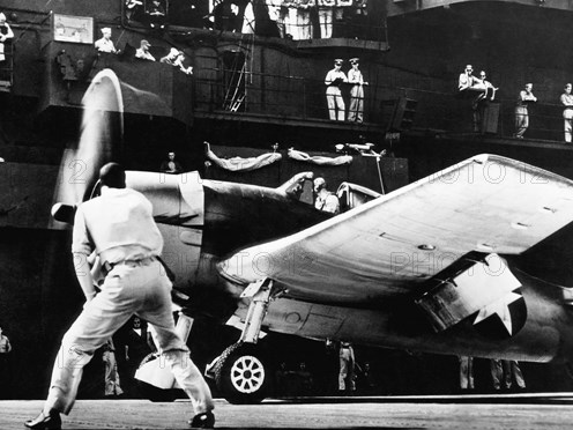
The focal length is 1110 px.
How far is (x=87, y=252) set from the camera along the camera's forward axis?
8.16 metres

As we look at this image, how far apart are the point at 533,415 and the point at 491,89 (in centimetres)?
1913

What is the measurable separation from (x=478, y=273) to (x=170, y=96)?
9830 mm

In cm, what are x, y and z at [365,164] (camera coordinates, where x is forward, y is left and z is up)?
(2678, -190, 121)

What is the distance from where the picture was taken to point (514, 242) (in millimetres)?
15876

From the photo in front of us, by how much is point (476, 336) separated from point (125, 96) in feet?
32.2

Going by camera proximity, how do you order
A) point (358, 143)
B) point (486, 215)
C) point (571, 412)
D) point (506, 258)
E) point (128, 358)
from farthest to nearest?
1. point (358, 143)
2. point (128, 358)
3. point (506, 258)
4. point (486, 215)
5. point (571, 412)

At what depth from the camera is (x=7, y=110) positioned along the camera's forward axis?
2428 centimetres

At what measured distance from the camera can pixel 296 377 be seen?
22.3 metres

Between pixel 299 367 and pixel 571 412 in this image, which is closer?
pixel 571 412

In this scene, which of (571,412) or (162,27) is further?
(162,27)

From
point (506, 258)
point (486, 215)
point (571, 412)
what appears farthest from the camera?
point (506, 258)

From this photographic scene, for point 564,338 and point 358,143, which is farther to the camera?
point 358,143

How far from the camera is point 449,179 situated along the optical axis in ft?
45.1

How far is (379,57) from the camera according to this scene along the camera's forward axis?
2837 cm

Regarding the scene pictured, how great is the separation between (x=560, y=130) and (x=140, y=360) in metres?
13.0

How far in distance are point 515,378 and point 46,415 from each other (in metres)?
18.6

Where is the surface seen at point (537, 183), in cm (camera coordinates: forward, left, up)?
(1319, -297, 38)

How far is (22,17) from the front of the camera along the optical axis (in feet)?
80.8

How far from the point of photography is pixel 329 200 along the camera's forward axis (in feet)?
62.1

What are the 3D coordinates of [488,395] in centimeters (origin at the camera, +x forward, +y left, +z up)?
(2184, -395, -355)

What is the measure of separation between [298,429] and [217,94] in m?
18.8

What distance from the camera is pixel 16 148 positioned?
24312mm
